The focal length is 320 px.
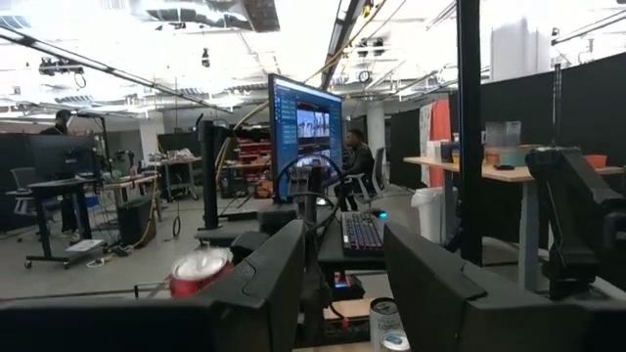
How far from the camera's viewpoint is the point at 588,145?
2448mm

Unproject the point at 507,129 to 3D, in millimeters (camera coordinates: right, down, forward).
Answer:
(1577, -407, 2592)

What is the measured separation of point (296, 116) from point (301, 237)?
1.052 meters

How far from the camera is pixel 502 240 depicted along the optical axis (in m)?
3.039

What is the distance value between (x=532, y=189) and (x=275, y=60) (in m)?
4.269

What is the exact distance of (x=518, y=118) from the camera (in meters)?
2.984

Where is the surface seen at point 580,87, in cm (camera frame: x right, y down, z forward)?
(215.9, -74.6, 255.5)

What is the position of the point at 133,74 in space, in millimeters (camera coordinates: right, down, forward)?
(-2773, -1584, 4778)

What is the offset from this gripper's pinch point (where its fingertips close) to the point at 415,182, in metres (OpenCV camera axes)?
(1.692, 0.040, 5.315)

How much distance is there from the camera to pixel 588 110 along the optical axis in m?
2.481

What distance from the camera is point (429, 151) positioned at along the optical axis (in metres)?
3.215

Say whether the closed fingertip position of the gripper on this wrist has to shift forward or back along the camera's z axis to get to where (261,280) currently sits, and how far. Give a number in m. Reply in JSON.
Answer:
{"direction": "back", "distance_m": 0.045}

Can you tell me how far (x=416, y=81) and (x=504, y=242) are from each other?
3301 millimetres

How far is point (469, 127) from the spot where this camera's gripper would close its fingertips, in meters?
0.636

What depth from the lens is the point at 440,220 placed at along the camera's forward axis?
344.6cm

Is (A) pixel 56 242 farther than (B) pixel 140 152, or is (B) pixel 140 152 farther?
(B) pixel 140 152

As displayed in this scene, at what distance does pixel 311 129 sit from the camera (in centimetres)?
124.7

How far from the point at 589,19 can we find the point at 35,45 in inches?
245.63

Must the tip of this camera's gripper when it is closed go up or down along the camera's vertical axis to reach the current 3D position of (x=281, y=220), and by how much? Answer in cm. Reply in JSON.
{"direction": "down", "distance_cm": 4.1}

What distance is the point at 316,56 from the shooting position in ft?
17.124

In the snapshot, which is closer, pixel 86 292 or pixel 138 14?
pixel 86 292

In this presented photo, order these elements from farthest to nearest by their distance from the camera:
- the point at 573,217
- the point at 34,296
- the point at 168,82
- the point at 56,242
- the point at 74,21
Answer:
the point at 168,82, the point at 56,242, the point at 74,21, the point at 34,296, the point at 573,217

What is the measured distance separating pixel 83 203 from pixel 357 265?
411.4 cm

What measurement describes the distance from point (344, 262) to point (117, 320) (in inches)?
40.41

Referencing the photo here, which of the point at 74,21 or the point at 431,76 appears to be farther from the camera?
the point at 431,76

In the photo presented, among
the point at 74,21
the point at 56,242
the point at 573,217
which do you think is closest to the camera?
the point at 573,217

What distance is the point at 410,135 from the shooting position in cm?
539.3
